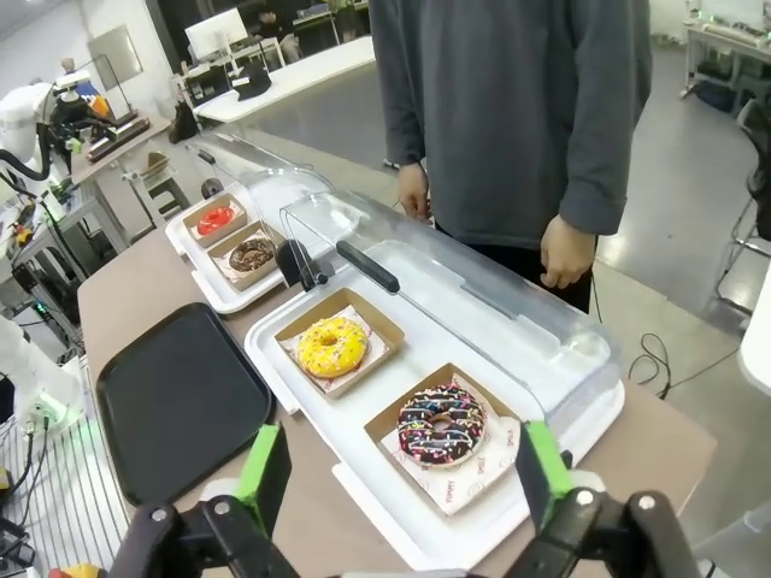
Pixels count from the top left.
### With scissors working up from the picture's bottom, which of the sprinkled chocolate donut @ [429, 444] or the yellow donut @ [333, 346] do they reach first?
Options: the yellow donut | the sprinkled chocolate donut
the sprinkled chocolate donut

### Plotting raw top-origin pixel (x, y) centers on a standard y-up chart, which point sits nearer the chart's bottom, the sprinkled chocolate donut @ [429, 444] or the yellow donut @ [333, 346]?
Options: the yellow donut | the sprinkled chocolate donut
the yellow donut

